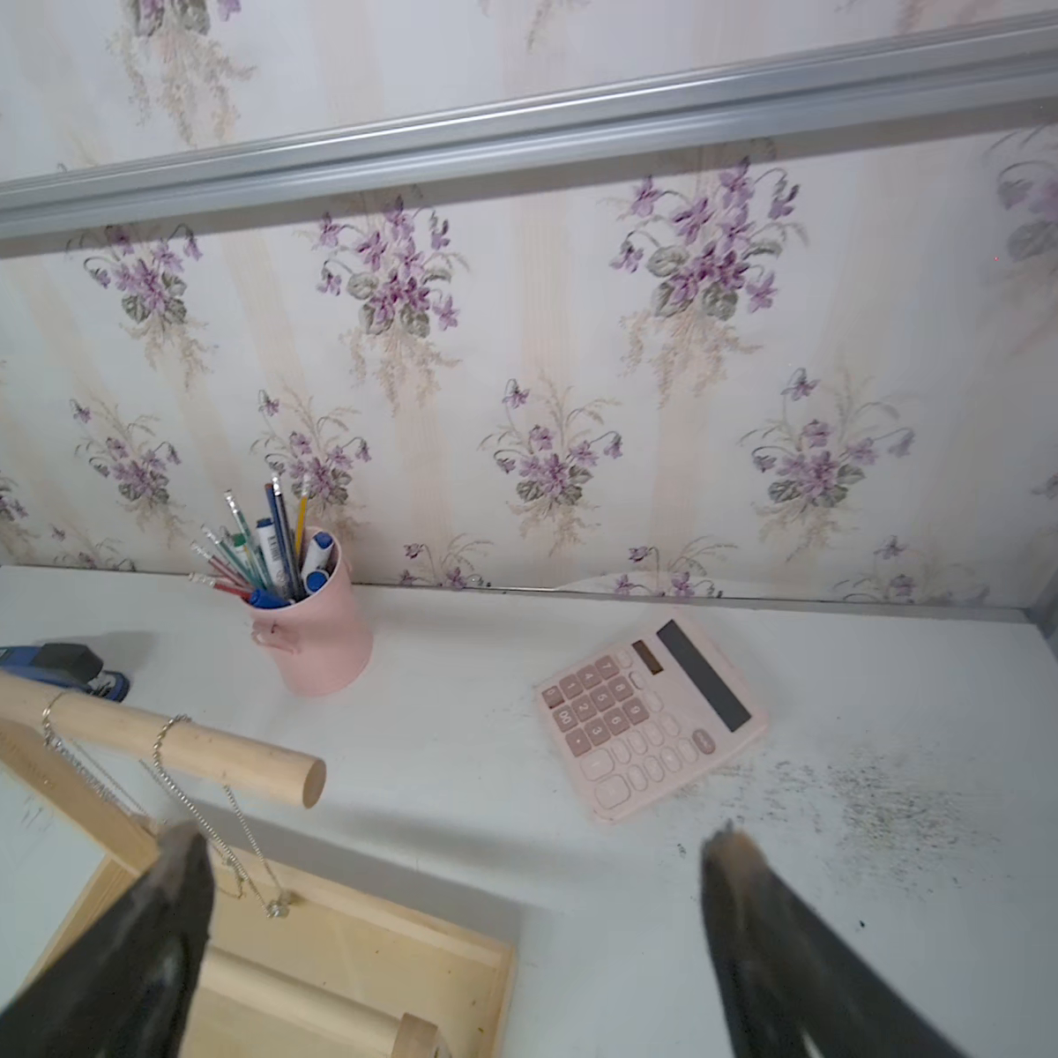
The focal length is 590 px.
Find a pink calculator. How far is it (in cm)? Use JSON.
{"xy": [647, 711], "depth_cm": 46.6}
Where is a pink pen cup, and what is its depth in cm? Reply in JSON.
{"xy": [318, 641], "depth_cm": 50.7}
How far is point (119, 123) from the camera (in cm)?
42.8
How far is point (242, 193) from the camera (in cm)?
39.6
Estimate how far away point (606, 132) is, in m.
0.35
